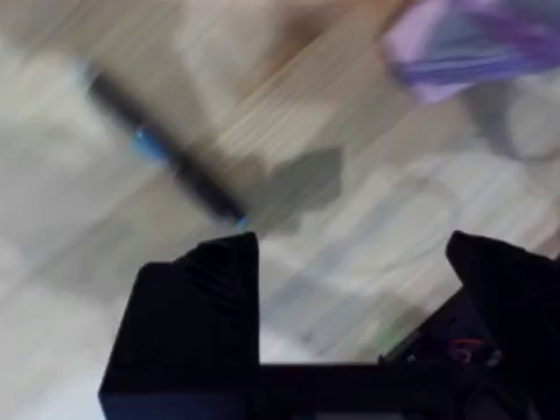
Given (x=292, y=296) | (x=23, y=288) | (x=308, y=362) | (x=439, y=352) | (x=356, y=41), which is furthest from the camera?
(x=439, y=352)

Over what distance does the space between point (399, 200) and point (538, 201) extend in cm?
17.5

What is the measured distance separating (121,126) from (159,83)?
0.112 feet

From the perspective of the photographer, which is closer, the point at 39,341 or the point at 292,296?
the point at 39,341

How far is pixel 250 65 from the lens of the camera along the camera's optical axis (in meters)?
0.274

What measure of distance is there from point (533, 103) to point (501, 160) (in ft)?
0.187

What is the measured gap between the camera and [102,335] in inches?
11.29

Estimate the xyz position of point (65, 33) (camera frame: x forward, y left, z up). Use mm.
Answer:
(225, 116, 96)

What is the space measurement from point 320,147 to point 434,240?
0.511 ft

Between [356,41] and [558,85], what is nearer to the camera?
[356,41]

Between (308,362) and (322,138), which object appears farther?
(308,362)

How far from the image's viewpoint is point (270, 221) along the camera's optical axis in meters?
0.314

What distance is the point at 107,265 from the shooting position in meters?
0.273

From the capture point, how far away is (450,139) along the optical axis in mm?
364

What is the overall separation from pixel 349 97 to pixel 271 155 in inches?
2.83

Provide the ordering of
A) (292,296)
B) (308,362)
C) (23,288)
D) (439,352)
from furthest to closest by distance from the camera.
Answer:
(439,352) > (308,362) > (292,296) > (23,288)

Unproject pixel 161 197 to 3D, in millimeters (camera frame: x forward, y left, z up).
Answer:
(274, 78, 8)

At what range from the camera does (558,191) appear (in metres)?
0.447

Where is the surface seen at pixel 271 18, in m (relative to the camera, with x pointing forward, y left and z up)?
(0.271, 0.006, 0.122)

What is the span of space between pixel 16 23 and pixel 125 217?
0.396 feet

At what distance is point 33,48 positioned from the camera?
22.0cm

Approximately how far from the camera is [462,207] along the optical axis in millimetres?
396

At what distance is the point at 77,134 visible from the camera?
0.792ft
